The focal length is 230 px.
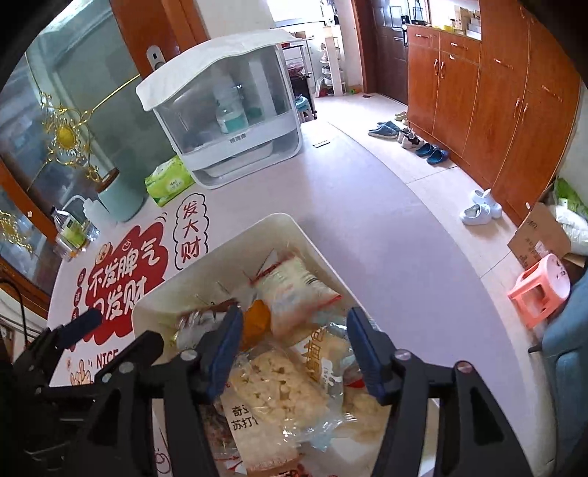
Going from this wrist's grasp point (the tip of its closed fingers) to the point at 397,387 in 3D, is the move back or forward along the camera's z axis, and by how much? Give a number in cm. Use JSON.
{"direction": "back", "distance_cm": 6.7}

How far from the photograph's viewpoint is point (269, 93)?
32.8cm

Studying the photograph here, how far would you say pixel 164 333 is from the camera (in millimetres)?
259

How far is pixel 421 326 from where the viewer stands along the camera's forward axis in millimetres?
230

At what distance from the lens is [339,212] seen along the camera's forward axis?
0.346m

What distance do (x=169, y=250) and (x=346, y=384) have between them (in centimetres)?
37.3

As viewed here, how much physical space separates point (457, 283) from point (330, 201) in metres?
0.237

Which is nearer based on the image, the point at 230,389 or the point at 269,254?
the point at 230,389

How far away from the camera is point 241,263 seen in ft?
0.864

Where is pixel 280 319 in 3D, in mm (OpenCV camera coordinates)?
(-13, 60, 195)

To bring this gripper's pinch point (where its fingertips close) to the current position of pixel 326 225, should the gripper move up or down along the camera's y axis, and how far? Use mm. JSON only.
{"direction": "up", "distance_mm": 78}

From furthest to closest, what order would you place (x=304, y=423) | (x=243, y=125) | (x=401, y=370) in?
1. (x=243, y=125)
2. (x=304, y=423)
3. (x=401, y=370)

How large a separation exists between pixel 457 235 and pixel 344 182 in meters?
1.049

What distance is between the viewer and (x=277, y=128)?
1.225ft

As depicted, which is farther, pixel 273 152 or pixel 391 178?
pixel 273 152

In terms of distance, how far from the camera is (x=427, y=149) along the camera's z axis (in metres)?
1.397

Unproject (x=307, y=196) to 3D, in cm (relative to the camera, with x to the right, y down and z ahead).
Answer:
(2.1, -9.6, 37.9)

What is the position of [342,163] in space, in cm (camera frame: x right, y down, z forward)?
(9.4, -17.6, 41.2)

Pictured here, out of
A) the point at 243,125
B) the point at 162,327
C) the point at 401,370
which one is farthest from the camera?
the point at 243,125

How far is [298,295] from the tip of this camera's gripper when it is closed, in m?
0.067

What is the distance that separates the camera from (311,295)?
0.193 m

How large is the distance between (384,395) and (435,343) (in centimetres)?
21.3

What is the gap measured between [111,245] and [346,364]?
0.613m

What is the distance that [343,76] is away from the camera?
2.223 m

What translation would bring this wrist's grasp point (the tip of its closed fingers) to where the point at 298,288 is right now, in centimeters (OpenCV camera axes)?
(0.2, -0.4, 7.2)

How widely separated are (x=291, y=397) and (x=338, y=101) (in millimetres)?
2855

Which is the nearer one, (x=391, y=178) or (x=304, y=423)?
(x=304, y=423)
